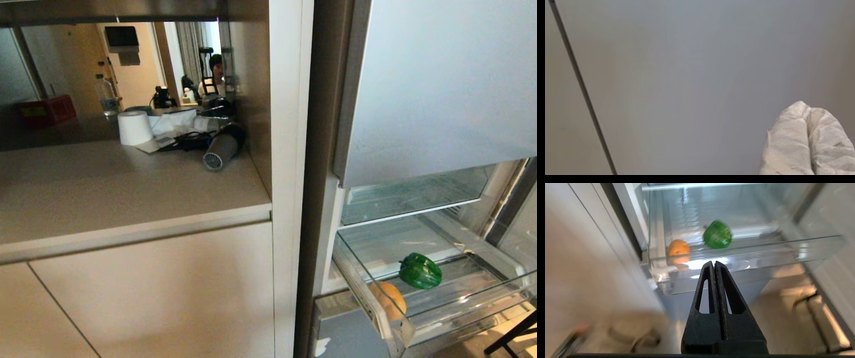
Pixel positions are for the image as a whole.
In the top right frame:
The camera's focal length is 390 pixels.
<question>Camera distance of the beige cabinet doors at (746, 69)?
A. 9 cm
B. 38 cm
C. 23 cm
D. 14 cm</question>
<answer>B</answer>
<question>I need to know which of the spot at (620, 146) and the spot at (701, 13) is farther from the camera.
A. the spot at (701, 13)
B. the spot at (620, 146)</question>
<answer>B</answer>
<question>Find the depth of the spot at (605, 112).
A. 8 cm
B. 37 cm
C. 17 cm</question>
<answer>B</answer>
